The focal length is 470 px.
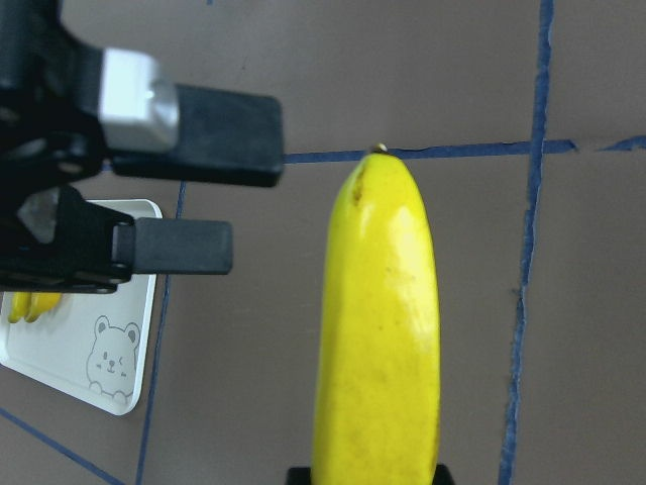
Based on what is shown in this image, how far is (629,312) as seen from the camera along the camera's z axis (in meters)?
0.305

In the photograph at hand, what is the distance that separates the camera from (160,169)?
13.3 cm

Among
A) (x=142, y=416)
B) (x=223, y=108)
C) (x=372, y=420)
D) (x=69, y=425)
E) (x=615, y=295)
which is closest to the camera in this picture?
(x=372, y=420)

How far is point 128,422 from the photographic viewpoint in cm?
57.1

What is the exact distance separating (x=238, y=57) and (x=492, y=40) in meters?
0.294

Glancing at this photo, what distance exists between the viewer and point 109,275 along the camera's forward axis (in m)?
0.214

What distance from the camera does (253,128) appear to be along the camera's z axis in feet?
0.470

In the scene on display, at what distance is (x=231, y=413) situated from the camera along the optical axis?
0.483 meters

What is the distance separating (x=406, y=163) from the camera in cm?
40.9

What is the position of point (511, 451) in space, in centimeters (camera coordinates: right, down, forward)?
(13.3, 15.0, 33.3)

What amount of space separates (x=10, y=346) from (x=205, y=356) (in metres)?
0.449

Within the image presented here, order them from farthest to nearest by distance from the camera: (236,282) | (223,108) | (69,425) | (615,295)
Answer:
(69,425) → (236,282) → (615,295) → (223,108)

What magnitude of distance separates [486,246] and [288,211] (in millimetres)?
201

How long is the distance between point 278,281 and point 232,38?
301 mm

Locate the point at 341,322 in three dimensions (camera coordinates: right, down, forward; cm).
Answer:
(0.4, 2.1, 12.0)

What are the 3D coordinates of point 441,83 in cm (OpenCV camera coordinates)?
(10.0, -13.5, 40.0)

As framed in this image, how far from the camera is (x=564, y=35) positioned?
1.148 feet

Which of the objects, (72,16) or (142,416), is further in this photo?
(72,16)

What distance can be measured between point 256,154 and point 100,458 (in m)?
0.604

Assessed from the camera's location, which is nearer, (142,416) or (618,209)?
(618,209)

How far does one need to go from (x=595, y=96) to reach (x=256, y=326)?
35.7 centimetres

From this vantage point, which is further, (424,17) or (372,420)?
(424,17)

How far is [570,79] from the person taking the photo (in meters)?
0.344
